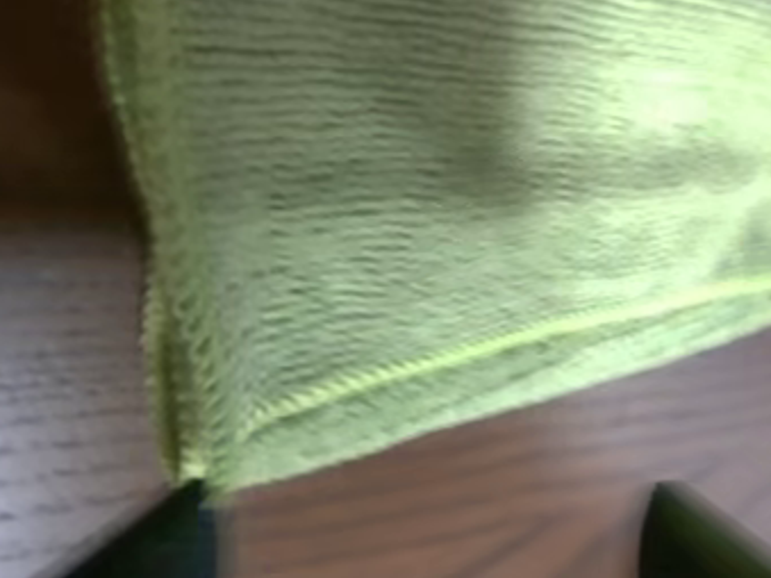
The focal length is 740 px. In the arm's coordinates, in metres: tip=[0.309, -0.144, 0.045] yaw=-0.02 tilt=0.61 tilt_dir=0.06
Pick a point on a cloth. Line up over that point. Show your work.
Cloth: pixel (535, 151)
Spot straight below the gripper: (290, 387)
Error right in the picture: about 0.057 m
Error up in the picture: about 0.031 m
Picture right, in the arm's axes = (cos(yaw), sin(yaw)) = (cos(-0.02), sin(-0.02)) = (1.000, -0.020)
Picture up, in the arm's axes = (-sin(yaw), cos(yaw)) = (0.020, 1.000)
Move = error right * picture right + error up * picture up = 0.057 * (1.000, -0.020) + 0.031 * (0.020, 1.000) = (0.058, 0.030) m
Target = tip + move = (0.309, -0.144) + (0.058, 0.030) = (0.367, -0.114) m
Distance to move = sqrt(0.058^2 + 0.030^2) = 0.065 m
Lined up before the move (within 0.02 m)? 0.065 >= 0.02, so no
